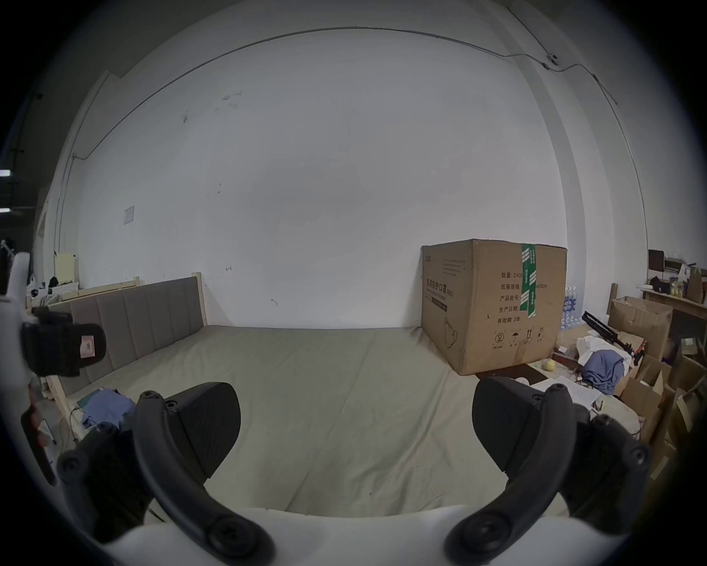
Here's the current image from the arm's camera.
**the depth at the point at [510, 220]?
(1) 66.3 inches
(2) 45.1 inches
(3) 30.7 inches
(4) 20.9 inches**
(2)

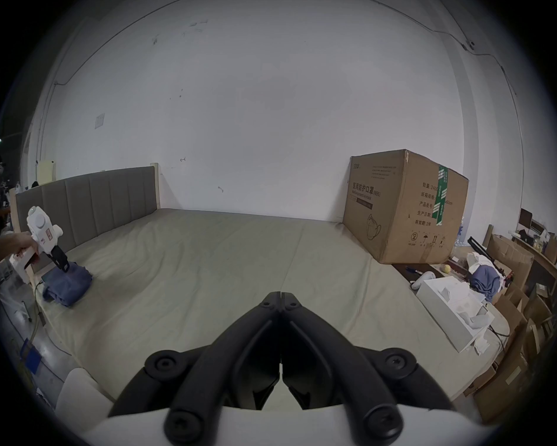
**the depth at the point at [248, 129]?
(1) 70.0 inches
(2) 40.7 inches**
(2)

